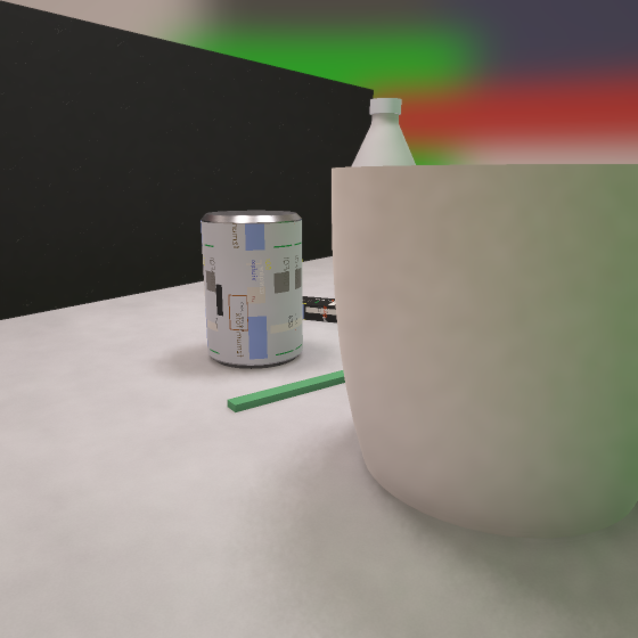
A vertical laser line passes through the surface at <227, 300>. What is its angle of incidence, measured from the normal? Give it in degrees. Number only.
90
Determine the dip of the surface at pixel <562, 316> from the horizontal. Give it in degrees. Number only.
86
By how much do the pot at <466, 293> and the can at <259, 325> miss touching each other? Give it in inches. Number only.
3.7
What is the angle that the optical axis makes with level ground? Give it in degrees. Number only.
15
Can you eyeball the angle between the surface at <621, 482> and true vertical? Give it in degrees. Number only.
12
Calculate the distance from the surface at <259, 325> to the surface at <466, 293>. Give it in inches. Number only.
8.9
